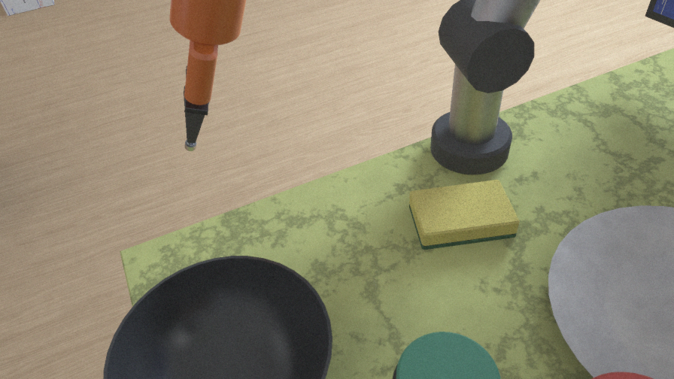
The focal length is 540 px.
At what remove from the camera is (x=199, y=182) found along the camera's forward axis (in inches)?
67.54

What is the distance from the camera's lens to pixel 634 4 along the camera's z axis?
2356 millimetres

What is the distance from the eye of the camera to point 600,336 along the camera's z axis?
0.50 meters

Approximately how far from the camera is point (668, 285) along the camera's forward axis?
0.54 m

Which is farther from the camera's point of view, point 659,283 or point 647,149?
point 647,149

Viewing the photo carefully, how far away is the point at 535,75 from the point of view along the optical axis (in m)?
2.02

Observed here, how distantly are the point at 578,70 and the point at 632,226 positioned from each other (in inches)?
64.49

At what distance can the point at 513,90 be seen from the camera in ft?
6.43

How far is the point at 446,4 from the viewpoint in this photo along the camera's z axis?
8.093ft

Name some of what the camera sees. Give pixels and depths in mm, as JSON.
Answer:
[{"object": "sponge", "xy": [462, 214], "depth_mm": 592}]

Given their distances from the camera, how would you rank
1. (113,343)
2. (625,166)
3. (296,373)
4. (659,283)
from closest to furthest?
(113,343) < (296,373) < (659,283) < (625,166)

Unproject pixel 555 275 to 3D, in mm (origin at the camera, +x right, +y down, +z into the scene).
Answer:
(219, 86, 537)

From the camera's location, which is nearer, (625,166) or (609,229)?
(609,229)

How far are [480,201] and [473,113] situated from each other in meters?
0.11

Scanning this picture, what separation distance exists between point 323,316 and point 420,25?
209.2 centimetres

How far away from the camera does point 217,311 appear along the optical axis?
52.8cm

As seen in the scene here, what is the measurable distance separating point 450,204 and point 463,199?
17mm

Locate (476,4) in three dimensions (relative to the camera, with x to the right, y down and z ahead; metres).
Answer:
(0.148, -0.196, 0.567)
